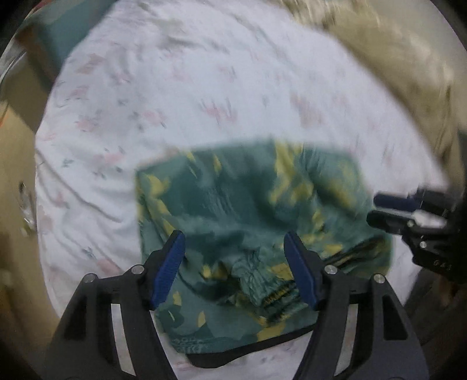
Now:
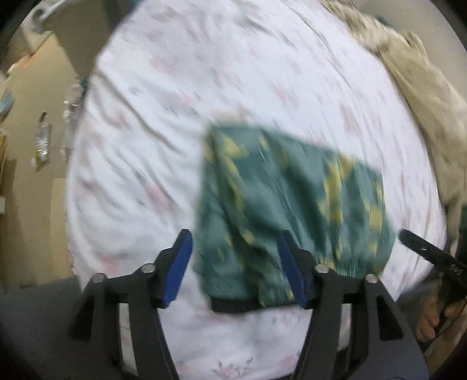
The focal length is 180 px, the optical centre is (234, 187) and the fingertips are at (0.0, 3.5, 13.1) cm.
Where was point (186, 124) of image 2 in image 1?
[115, 186]
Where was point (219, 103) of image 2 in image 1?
[142, 149]
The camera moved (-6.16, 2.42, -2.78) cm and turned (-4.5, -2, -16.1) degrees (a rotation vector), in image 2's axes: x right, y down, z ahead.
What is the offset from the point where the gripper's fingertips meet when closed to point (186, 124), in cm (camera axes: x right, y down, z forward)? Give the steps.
Same point in image 1: (115, 186)
Lens distortion: too large to triangulate
Estimated depth ≈ 19.6 cm
Right of the camera ≈ -5.5 cm
Down from the camera ≈ -7.3 cm
Offset = (right, down, depth) - fingertips = (-5.5, -7.3, 19.6) - (0.0, 3.5, 13.1) = (-5.5, -10.8, 6.5) cm
If I closed now, would that point be between the fingertips? no
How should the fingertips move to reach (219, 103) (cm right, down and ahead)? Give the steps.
Same point in image 1: (142, 149)
Lens distortion: too large to triangulate
Estimated depth ≈ 21.5 cm
Right of the camera ≈ -2.0 cm
Down from the camera ≈ -10.9 cm
Offset = (right, down, depth) - fingertips = (-2.0, -10.9, 21.5) - (0.0, 3.5, 13.1) = (-2.0, -14.4, 8.4) cm
If I closed now, would that point be between the fingertips? no
